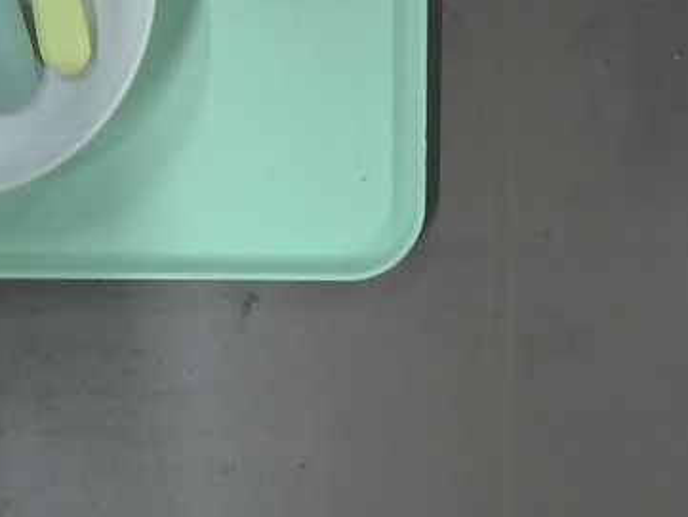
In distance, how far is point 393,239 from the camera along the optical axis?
407mm

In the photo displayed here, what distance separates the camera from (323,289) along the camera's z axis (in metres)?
0.414

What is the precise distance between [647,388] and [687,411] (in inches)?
0.90

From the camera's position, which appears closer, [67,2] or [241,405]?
[67,2]

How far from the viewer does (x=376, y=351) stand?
0.419 meters

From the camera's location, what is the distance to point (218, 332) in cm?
41.8

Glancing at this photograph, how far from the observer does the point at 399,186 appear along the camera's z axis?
404 mm

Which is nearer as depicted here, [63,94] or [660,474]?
[63,94]

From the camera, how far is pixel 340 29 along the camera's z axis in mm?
393

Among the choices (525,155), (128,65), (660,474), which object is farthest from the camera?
(660,474)

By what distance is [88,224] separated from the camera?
1.345ft

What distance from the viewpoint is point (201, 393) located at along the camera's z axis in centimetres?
42.4

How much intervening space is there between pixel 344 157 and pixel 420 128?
0.121 feet

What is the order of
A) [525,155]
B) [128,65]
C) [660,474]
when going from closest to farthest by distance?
[128,65] → [525,155] → [660,474]

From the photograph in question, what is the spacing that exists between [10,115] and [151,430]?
6.29 inches

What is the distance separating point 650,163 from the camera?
401mm

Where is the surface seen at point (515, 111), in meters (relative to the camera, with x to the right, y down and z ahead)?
(0.078, -0.067, 0.398)

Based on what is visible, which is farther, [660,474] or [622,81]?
[660,474]

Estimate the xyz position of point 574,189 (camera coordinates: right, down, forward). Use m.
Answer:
(0.106, -0.032, 0.403)

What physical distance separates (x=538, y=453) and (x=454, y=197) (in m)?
0.131

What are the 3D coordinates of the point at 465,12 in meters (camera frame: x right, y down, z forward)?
(0.054, -0.110, 0.391)

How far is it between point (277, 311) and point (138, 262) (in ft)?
0.224

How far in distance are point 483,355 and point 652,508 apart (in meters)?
0.115
